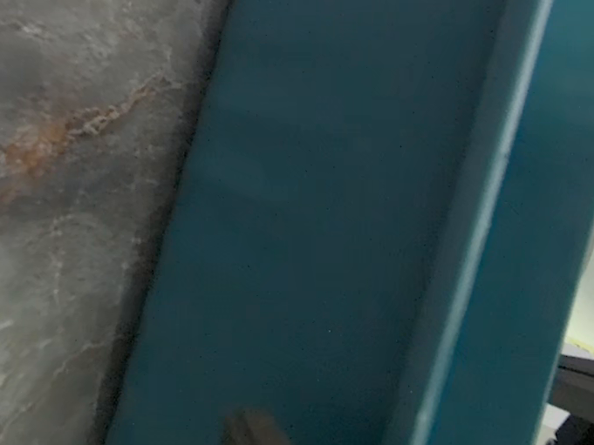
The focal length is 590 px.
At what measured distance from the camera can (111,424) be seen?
0.149 m

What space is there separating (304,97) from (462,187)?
3.3 centimetres

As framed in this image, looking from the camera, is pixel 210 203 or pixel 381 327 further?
pixel 210 203

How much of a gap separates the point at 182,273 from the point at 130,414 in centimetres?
3.3

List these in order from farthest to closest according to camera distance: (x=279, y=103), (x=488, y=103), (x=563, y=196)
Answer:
(x=563, y=196) > (x=279, y=103) > (x=488, y=103)

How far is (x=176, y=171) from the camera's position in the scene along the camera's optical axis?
0.143 meters

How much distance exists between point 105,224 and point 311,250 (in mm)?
45

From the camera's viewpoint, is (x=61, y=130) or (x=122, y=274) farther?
(x=122, y=274)

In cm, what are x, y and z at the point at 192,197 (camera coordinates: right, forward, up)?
(-2.3, 13.2, 0.5)

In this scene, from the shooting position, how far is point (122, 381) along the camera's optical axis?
149 mm

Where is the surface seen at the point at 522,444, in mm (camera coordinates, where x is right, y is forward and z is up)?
(66, 240, -64)

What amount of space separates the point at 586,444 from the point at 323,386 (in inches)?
7.55

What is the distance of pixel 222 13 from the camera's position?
14.1 centimetres

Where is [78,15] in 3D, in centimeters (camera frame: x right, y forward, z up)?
(-4.0, 10.2, 3.6)

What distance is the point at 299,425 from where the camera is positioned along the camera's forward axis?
0.359 feet

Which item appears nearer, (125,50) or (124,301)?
(125,50)

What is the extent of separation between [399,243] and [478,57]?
0.029 metres

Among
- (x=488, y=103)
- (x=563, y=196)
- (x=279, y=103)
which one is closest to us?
(x=488, y=103)

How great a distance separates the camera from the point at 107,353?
0.461 ft

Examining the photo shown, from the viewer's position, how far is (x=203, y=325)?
0.413ft

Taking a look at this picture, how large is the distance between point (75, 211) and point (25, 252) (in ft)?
0.045

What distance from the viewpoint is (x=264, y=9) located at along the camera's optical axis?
5.01 inches

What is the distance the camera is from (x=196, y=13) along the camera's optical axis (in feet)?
0.434
